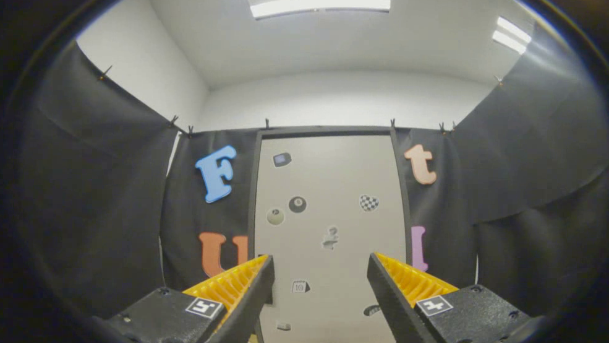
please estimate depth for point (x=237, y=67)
197 centimetres
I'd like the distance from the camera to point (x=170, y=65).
143 centimetres
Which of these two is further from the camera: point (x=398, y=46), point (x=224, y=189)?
point (x=398, y=46)
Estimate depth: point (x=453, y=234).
85 centimetres
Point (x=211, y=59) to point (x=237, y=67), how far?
34 centimetres
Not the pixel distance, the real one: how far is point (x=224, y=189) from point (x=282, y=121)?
94 centimetres
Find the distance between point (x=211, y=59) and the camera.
179 centimetres
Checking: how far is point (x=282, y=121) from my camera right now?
174 centimetres
